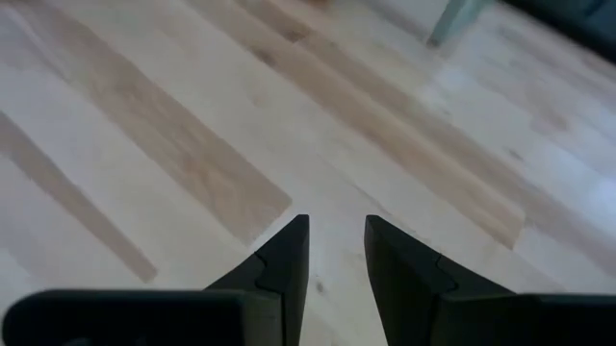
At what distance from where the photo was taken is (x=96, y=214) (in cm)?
18.4

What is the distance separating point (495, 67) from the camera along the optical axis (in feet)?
1.21

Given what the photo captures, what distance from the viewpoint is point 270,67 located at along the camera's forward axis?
28.3cm

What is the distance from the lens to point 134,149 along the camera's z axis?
0.21 metres

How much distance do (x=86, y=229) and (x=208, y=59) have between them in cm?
16.7

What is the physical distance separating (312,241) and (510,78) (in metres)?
0.32

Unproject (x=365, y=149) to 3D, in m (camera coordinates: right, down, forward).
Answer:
(0.046, -0.021, 0.257)

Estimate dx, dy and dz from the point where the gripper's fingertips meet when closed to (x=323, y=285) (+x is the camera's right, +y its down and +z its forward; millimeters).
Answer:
(-2, 49, 82)

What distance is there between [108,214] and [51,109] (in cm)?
9.4

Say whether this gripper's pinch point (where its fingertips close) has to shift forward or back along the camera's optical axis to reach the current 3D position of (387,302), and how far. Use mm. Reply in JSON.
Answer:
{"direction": "back", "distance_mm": 26}

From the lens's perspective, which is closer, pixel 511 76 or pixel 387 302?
pixel 387 302

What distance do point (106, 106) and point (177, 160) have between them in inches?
2.74

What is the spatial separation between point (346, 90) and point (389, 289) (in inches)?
9.26

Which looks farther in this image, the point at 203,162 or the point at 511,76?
the point at 511,76

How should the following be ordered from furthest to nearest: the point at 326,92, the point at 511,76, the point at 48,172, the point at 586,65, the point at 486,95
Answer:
the point at 586,65 → the point at 511,76 → the point at 486,95 → the point at 326,92 → the point at 48,172

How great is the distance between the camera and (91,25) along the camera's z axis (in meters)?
0.26

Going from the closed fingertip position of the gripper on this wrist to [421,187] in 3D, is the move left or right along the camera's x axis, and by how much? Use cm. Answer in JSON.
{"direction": "right", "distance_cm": 7.8}

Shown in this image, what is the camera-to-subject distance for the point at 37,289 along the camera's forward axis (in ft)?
0.52

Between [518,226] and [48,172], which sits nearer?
[48,172]

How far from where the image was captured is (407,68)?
32.8cm

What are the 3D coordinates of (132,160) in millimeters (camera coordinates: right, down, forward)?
(-117, -10, 207)

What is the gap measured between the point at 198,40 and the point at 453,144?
0.25 meters

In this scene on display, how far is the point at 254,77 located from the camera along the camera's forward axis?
10.72 inches

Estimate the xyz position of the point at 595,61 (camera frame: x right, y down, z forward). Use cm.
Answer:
(39.8, -15.8, 43.3)

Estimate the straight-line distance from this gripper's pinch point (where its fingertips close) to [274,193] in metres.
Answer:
0.11

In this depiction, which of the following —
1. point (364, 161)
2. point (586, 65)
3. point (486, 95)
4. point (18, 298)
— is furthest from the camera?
point (586, 65)

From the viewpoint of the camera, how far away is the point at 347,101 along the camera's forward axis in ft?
0.92
